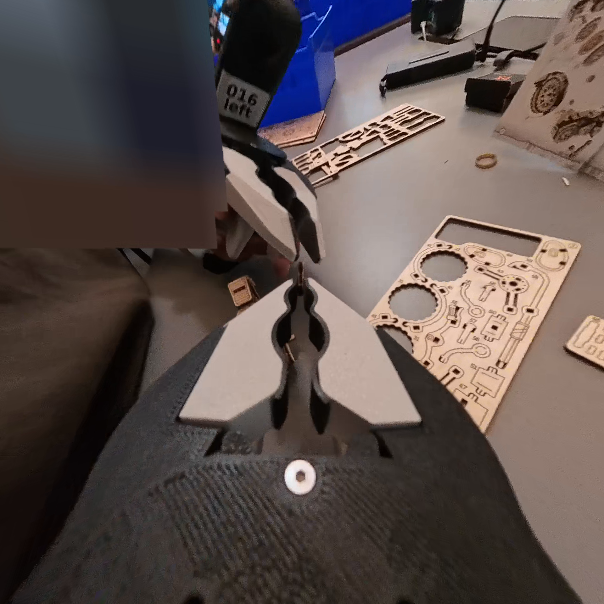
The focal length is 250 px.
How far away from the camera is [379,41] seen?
61.4cm

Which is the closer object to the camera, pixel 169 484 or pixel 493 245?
pixel 169 484

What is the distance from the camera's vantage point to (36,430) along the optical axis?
0.152 metres

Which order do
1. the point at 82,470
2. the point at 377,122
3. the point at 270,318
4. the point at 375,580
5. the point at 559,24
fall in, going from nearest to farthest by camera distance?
the point at 375,580
the point at 270,318
the point at 82,470
the point at 559,24
the point at 377,122

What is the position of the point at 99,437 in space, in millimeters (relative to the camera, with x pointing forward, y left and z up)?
(187, 149, -100)

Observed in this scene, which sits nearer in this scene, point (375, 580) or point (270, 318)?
point (375, 580)

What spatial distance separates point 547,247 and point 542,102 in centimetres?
14.3

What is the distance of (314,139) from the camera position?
1.323 ft

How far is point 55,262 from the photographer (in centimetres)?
21.4

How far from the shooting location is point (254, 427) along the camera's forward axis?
0.224 ft

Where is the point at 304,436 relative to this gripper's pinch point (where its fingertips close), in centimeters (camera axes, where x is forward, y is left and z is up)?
(0.8, -0.2, -10.0)

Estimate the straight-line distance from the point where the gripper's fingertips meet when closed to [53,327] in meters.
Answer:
0.187

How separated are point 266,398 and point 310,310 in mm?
60

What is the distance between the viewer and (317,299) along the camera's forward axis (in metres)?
0.112

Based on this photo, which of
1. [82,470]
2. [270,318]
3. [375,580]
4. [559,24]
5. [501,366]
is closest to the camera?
[375,580]

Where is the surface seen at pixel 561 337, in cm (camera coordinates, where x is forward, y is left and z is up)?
(15.1, -15.4, -2.1)

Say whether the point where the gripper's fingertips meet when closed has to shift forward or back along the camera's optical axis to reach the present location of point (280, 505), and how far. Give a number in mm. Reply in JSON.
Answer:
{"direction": "back", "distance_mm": 107}

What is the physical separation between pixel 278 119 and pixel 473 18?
1.490 feet

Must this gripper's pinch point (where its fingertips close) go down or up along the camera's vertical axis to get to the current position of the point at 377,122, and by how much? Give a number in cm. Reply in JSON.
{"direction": "up", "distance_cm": 24.8}

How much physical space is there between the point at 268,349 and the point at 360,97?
54.0 cm

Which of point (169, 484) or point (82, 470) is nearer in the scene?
point (169, 484)

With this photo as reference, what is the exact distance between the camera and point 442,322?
174 millimetres

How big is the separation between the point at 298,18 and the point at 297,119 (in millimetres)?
334

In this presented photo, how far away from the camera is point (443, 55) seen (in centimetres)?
39.7

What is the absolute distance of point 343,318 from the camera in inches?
3.93

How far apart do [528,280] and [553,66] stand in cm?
19.1

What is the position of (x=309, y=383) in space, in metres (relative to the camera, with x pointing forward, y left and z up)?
(0.180, -0.005, -0.058)
